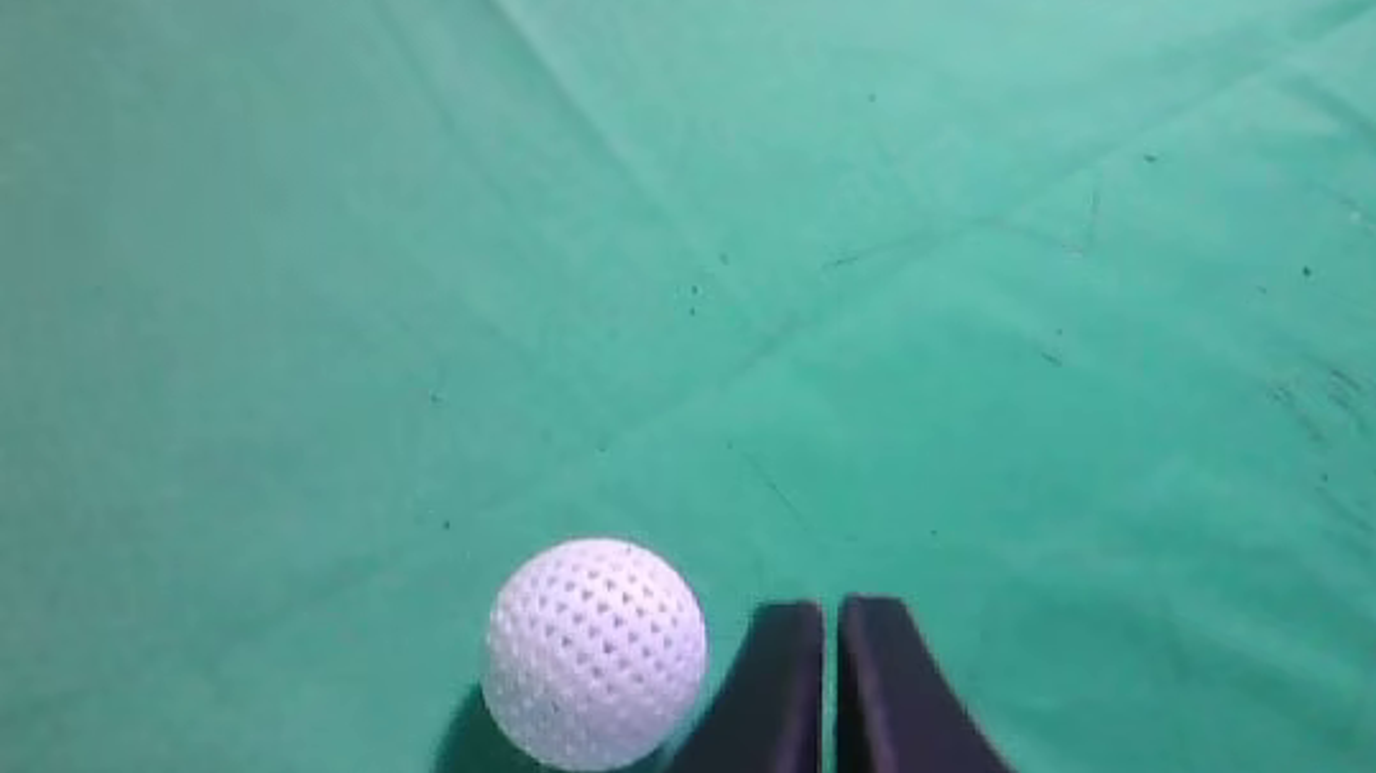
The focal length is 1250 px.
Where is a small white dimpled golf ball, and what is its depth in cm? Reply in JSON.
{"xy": [598, 644], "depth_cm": 21.2}
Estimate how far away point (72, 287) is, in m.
0.260
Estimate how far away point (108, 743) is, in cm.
22.3
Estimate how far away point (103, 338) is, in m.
0.256
